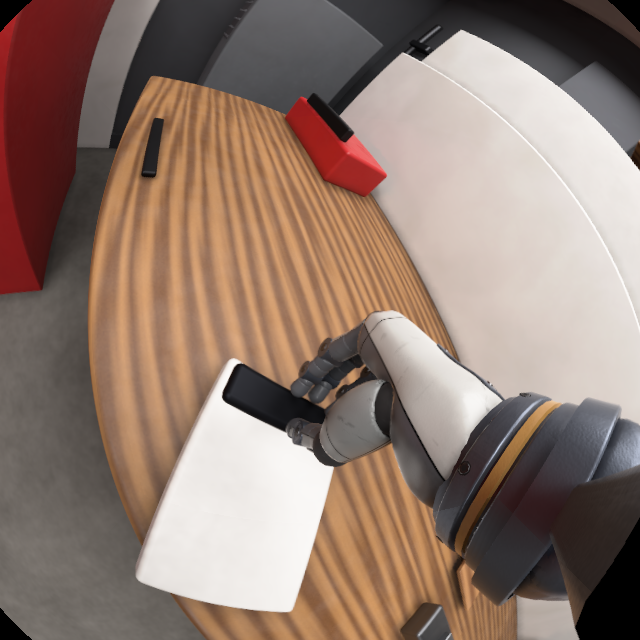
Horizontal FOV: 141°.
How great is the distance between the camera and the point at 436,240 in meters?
0.774

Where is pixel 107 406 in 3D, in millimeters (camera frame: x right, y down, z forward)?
(-223, 91, 198)

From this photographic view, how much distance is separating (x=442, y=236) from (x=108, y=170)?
215.1 cm

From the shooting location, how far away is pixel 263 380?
0.186m

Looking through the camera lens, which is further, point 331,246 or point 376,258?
point 376,258

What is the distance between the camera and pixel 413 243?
0.839 metres

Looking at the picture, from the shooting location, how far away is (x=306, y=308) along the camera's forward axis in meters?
0.443

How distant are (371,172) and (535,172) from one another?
1.770 feet

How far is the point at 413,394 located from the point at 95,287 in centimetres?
35.2

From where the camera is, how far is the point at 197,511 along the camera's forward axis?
180 millimetres

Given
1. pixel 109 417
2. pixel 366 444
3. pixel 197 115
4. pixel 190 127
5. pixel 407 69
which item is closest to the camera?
pixel 366 444

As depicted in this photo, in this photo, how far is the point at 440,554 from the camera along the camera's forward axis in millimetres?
351

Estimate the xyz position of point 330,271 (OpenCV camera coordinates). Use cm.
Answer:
(2.2, -10.1, 53.4)

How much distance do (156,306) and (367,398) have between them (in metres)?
0.295

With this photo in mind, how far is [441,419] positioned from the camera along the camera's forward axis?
0.068 metres

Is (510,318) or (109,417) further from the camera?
(510,318)

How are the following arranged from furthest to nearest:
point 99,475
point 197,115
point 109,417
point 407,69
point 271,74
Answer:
point 271,74 → point 407,69 → point 99,475 → point 197,115 → point 109,417

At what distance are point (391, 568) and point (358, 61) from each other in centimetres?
237.8

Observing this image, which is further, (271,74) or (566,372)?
(271,74)

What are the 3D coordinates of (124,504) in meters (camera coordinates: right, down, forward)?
(-0.200, 0.189, 0.163)

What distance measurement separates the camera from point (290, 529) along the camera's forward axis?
8.69 inches

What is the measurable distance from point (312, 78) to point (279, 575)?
2.186m

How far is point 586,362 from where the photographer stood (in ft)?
1.438
